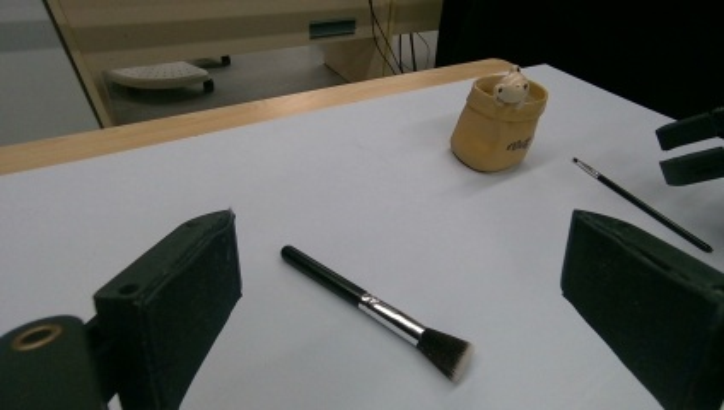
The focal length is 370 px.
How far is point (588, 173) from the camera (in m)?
0.400
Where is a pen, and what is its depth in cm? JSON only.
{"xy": [682, 233], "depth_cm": 33.5}
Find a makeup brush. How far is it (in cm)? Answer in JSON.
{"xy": [446, 349], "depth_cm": 22.0}
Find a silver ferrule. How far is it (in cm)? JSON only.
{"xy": [398, 322], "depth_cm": 23.6}
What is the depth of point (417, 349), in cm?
23.3
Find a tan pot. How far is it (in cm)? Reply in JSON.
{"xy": [490, 140], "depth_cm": 36.2}
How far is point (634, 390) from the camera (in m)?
0.222
